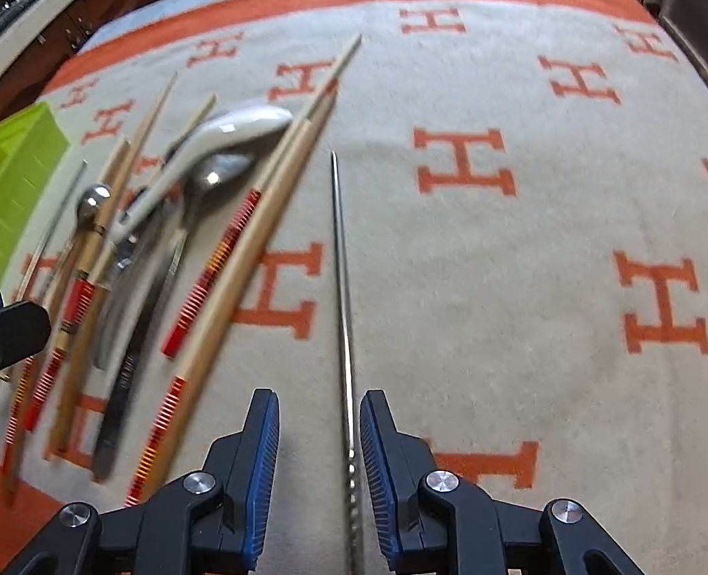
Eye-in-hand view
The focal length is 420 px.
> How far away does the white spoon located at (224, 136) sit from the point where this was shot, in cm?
20.0 centimetres.
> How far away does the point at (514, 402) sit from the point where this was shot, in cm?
13.9 centimetres.
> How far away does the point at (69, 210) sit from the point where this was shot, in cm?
23.8 centimetres.
